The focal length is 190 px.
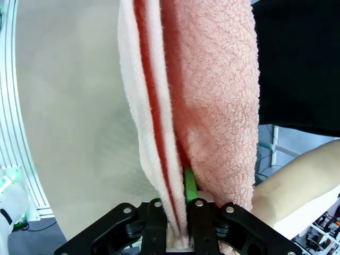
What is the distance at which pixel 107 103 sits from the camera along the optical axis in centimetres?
48.0

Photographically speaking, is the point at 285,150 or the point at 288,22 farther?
the point at 285,150

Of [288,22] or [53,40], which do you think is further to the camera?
[53,40]

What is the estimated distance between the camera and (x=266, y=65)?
0.407m

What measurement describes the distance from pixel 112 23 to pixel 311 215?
156.3 cm

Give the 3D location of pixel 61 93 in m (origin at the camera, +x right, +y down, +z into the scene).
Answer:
(-0.283, -0.098, 0.437)

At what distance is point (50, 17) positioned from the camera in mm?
379

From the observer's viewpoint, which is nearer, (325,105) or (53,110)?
(325,105)

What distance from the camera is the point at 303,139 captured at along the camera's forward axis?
2.059 m

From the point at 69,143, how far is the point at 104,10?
0.372 meters

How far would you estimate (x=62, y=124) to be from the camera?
0.454 meters

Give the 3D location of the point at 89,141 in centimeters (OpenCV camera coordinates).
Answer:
(-21.8, 2.8, 48.5)

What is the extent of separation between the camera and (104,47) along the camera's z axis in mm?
445

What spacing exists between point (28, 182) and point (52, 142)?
296 millimetres

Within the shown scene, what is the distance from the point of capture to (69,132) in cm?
46.3

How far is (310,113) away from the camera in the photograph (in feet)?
1.120

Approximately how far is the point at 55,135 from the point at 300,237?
398.3cm

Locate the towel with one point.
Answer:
(213,79)
